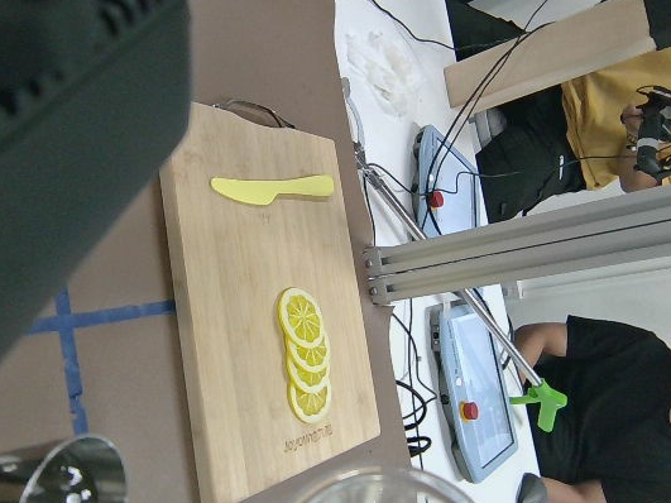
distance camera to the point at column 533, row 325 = 164 centimeters
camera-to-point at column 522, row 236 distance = 58 centimeters
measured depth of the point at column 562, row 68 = 117 centimeters
